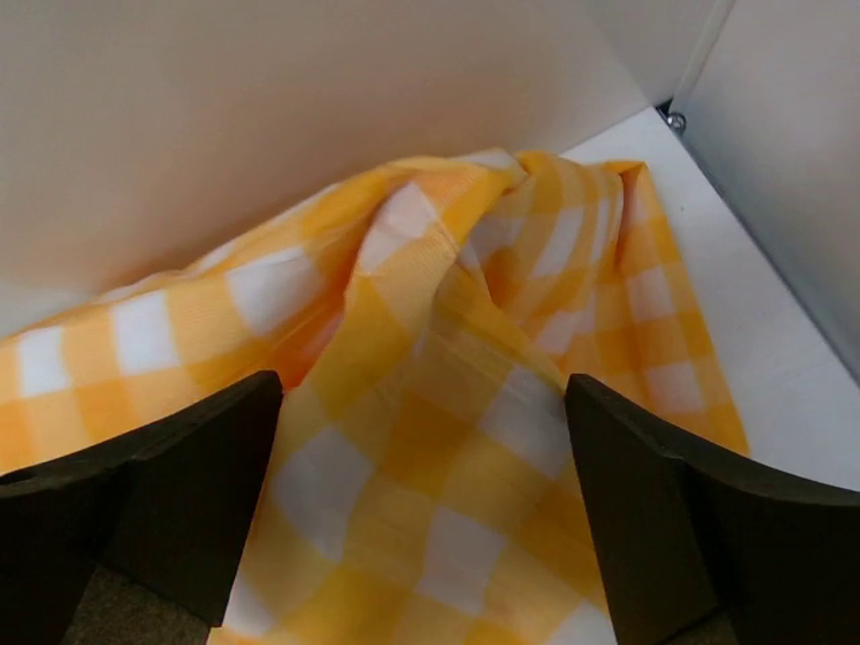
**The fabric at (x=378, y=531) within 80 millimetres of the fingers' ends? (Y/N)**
Y.

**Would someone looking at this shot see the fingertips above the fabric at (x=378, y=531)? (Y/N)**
Y.

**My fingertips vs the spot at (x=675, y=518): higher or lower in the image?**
Higher.

